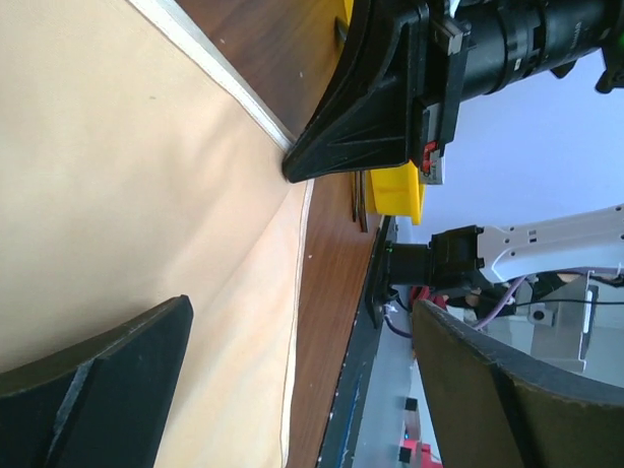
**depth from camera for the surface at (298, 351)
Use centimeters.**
around 30.7 centimeters

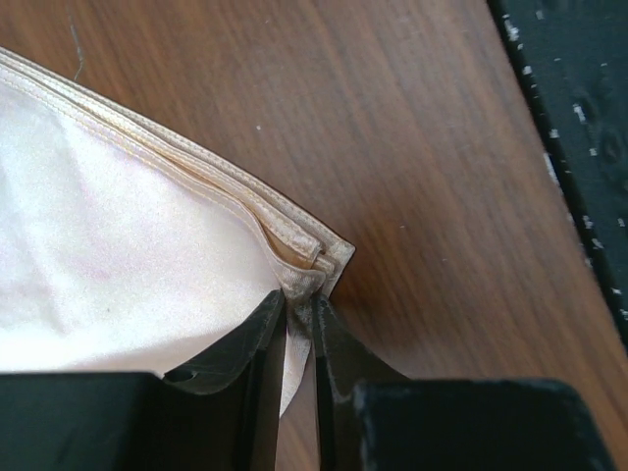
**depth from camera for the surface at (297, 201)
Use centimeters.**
around 15.0 centimeters

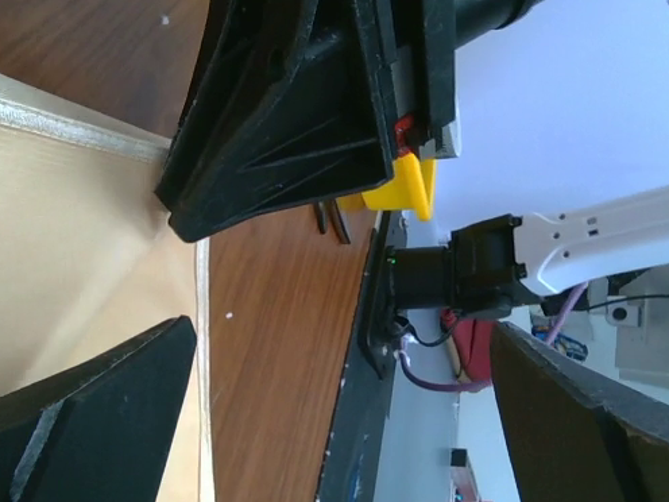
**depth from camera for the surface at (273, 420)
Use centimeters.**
around 30.8 centimeters

